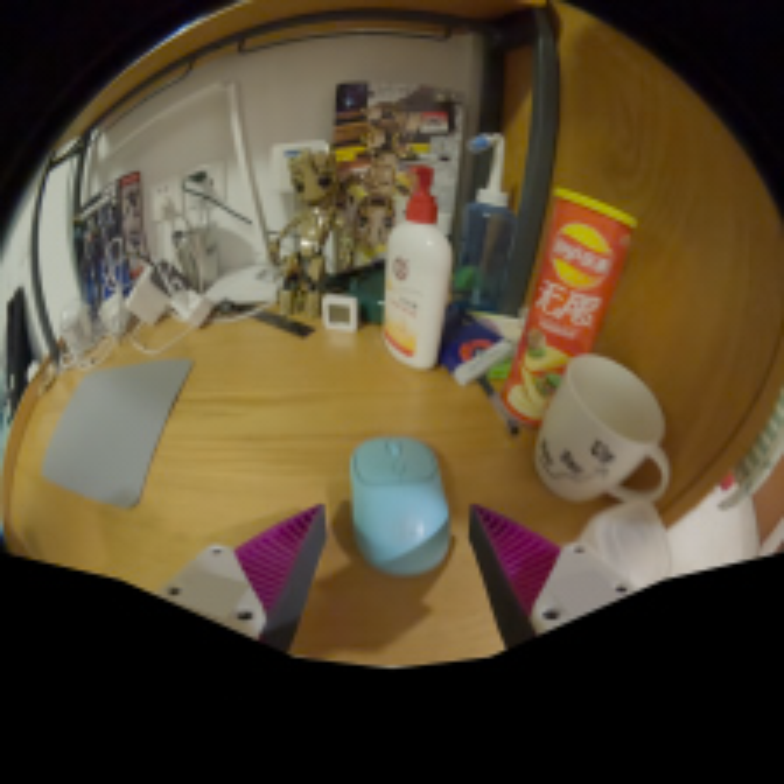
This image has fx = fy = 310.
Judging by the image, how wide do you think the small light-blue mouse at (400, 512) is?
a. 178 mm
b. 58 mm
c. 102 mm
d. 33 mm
b.
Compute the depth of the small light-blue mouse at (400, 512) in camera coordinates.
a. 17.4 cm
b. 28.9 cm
a.
